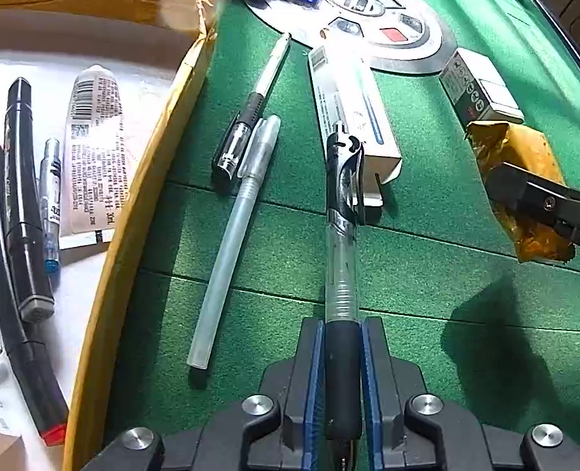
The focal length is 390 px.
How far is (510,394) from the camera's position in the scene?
177 millimetres

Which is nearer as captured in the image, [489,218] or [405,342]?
[405,342]

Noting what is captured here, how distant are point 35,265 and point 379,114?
200mm

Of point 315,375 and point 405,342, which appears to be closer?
point 315,375

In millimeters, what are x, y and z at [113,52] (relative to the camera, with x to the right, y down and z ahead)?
(-118, -116, 217)

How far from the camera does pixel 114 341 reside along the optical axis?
130 millimetres

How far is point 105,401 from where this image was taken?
0.399 ft

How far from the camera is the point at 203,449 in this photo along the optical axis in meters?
0.067

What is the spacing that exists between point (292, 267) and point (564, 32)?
2.344 ft

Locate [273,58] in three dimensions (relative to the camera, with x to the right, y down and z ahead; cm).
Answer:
(-1.4, -12.1, 25.1)

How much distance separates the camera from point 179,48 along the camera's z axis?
227 mm

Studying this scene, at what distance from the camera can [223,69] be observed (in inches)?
9.63

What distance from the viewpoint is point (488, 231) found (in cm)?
23.0

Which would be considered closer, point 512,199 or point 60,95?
point 512,199

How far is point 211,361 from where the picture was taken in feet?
0.516

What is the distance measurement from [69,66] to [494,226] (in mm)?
296

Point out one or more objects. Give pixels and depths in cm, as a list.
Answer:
- green felt table (423, 268): 20.4 cm
- frosted pen (232, 242): 17.9 cm
- long white carton (353, 109): 22.4 cm
- black-and-white pen (251, 115): 21.6 cm
- black grip (342, 380): 10.7 cm
- yellow-edged cardboard box (137, 191): 12.8 cm

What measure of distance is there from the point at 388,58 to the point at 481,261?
0.188m
